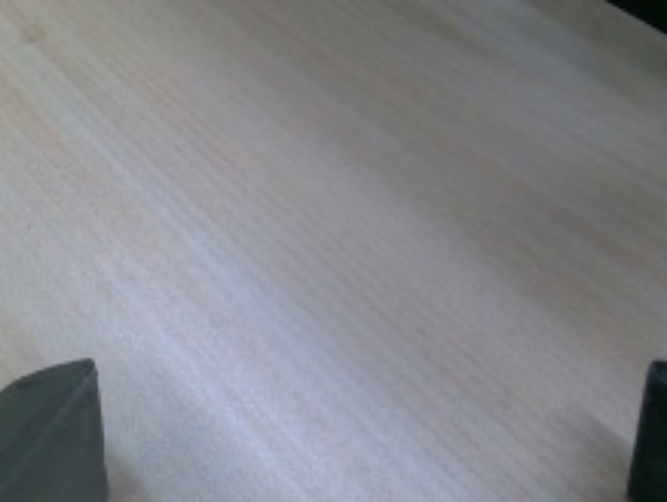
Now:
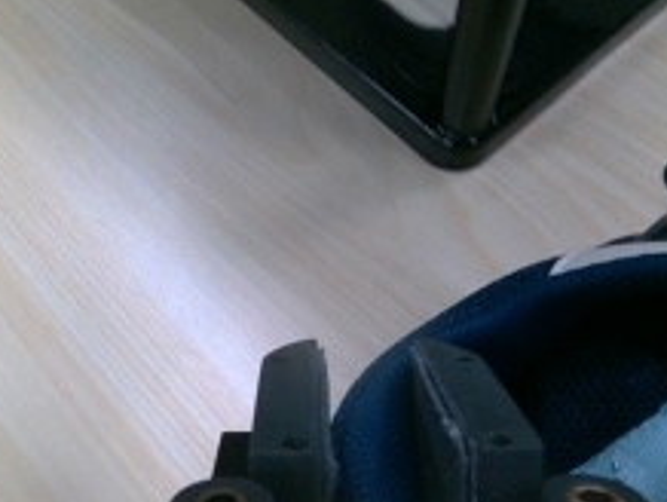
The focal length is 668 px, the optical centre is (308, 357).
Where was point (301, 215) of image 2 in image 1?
[645, 183]
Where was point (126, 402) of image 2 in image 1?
[402, 471]
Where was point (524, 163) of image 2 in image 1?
out of view
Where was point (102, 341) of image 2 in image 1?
[341, 361]
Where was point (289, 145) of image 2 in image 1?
[597, 92]
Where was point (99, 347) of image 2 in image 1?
[336, 371]
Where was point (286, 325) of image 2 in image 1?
out of view
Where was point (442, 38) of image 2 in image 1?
out of view
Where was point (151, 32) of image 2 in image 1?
out of view
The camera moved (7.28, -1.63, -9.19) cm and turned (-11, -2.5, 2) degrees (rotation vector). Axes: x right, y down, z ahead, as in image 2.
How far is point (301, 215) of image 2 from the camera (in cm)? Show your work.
Same point in image 1: (645, 183)
Lens distortion: small
Without the rotation = (645, 183) rotated by (11, 2.5, -2) degrees = (701, 17)
Parallax in x = 701 - 301 = 400 px
Pixels from centre = 701 - 308 = 393 px
Depth = (focal length * move right - pixels from centre * move ahead) / parallax = (668 * 7.28 - 393 * (-9.19)) / 400 = (4863.04 - (-3611.67)) / 400 = 8474.71 / 400 = 21.2 cm
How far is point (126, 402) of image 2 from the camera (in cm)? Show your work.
Same point in image 1: (402, 471)
Lens distortion: small
Without the rotation = (402, 471) rotated by (11, 2.5, -2) degrees = (432, 338)
Parallax in x = 432 - 126 = 306 px
Pixels from centre = 432 - 308 = 124 px
Depth = (focal length * move right - pixels from centre * move ahead) / parallax = (668 * 7.28 - 124 * (-9.19)) / 306 = (4863.04 - (-1139.56)) / 306 = 6002.6 / 306 = 19.6 cm
